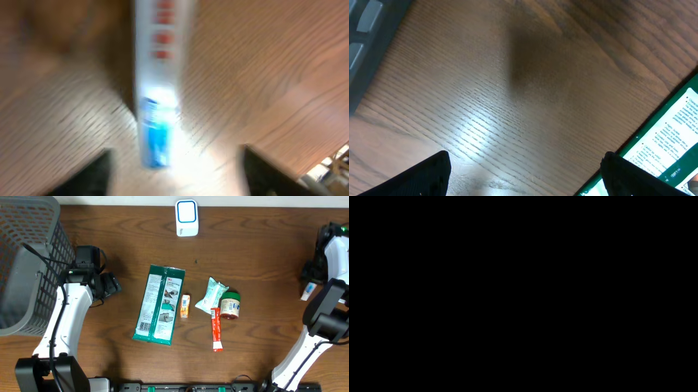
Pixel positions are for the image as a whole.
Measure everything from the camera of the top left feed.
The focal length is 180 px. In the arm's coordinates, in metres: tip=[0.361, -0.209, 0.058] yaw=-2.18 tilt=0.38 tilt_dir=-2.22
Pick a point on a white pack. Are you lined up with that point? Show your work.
White pack: pixel (155, 98)
Where the gripper would land: (144, 106)
Error right in the picture ≈ 0.006 m
Error up in the picture ≈ 0.016 m
Picture right, in the arm's axes = (cos(yaw), sin(yaw)) = (cos(-2.18), sin(-2.18)) = (-0.572, -0.820)
Picture up, in the arm's axes = (-sin(yaw), cos(yaw)) = (0.820, -0.572)
Move = error right · picture right + error up · picture up = 0.006 · (-0.572, -0.820) + 0.016 · (0.820, -0.572) = (0.010, -0.014) m
New position = tip + move = (0.361, -0.209) + (0.010, -0.014) = (0.371, -0.223) m
Distance to move = √(0.010² + (-0.014)²) = 0.017 m
Lined up (within 0.02 m)? 0.017 < 0.02, so yes
